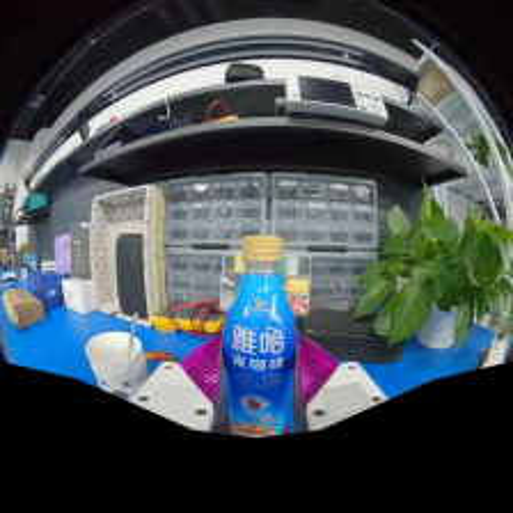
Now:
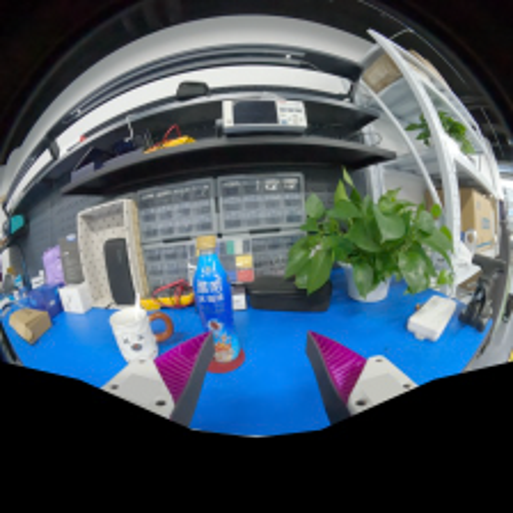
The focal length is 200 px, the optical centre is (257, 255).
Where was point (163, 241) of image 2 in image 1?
[194, 246]
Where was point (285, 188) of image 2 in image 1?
[355, 198]
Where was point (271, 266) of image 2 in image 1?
[329, 296]
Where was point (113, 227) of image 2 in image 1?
[134, 221]
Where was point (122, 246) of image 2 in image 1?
[138, 243]
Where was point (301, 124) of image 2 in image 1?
[381, 114]
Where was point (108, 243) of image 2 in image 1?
[122, 238]
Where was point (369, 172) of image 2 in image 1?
[434, 193]
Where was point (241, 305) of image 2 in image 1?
hidden
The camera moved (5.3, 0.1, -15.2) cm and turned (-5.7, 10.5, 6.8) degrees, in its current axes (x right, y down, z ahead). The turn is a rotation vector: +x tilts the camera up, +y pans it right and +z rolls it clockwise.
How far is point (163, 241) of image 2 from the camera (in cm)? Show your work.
In image 1: (194, 246)
Lens distortion: too large to triangulate
Depth ≈ 61.3 cm
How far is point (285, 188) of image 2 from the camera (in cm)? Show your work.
In image 1: (355, 198)
Lens distortion: too large to triangulate
Depth ≈ 61.3 cm
